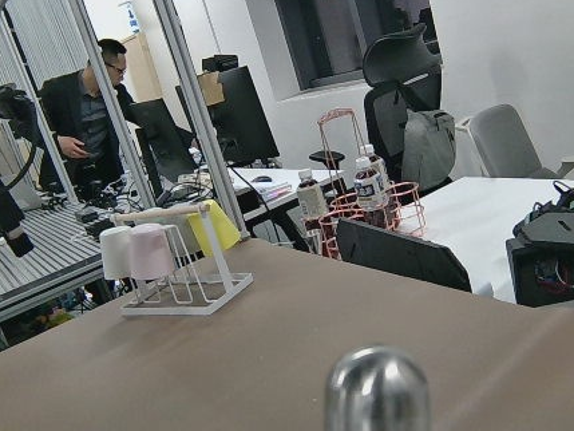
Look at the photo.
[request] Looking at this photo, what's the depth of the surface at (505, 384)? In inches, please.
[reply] It's about 24.5 in away.
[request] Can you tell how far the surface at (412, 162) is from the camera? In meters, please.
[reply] Depth: 2.667 m.
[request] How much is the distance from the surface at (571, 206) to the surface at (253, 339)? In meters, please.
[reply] About 0.583 m apart.
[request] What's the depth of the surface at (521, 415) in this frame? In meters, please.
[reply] That's 0.572 m.
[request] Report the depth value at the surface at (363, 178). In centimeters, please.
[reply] About 133.1 cm.
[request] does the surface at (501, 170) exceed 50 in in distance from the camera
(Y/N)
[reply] Y
